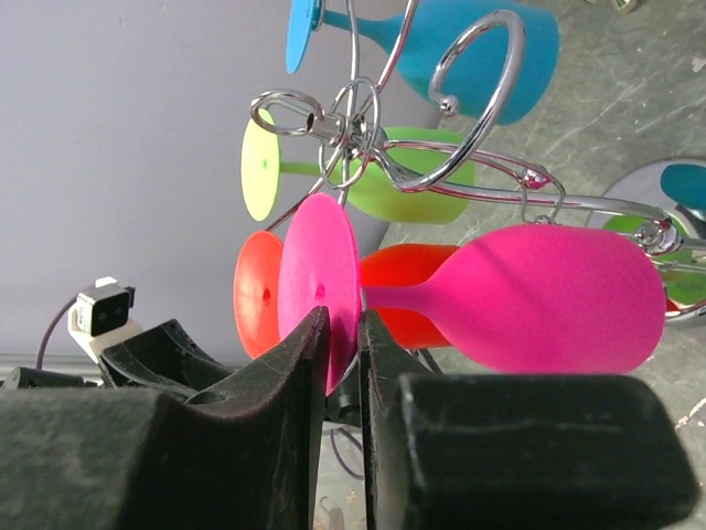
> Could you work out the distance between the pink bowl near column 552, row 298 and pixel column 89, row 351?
418 millimetres.
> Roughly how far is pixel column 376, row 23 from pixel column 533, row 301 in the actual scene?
207 millimetres.
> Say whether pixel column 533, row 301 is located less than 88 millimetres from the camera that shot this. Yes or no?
No.
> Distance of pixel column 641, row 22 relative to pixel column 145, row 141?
608 millimetres.
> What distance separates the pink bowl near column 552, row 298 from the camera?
177 millimetres.
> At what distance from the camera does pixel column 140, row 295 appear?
735 millimetres.
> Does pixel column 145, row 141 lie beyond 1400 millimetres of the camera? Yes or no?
No.
